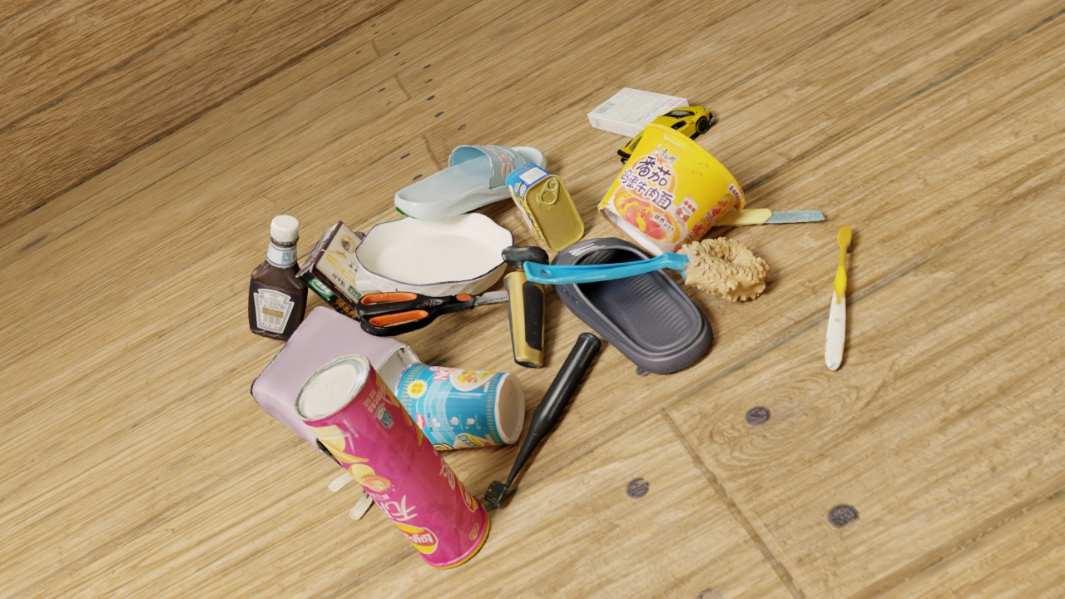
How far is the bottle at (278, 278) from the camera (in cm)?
106.9
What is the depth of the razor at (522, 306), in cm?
87.0
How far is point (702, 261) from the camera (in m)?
0.738
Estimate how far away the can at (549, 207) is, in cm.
100.4
